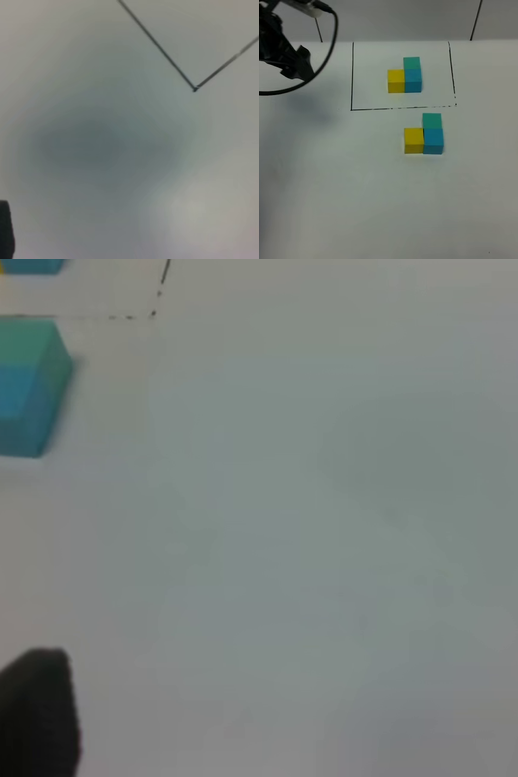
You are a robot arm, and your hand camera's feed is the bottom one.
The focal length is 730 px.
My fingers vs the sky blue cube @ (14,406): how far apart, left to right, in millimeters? Left by 158 mm.
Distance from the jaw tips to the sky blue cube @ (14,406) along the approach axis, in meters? 0.311 m.
